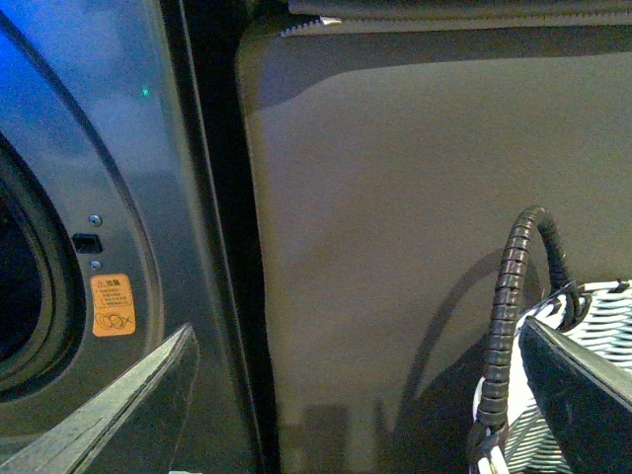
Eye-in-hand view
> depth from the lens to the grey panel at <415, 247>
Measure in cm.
28.5 cm, roughly.
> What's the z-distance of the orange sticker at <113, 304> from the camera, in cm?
Around 30.7 cm.
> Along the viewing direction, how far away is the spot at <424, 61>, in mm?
Maybe 224 mm.
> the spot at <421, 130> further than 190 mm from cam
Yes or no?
Yes
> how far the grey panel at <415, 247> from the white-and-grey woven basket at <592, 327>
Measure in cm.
My estimate is 14.7 cm.
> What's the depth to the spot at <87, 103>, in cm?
About 22.7 cm.
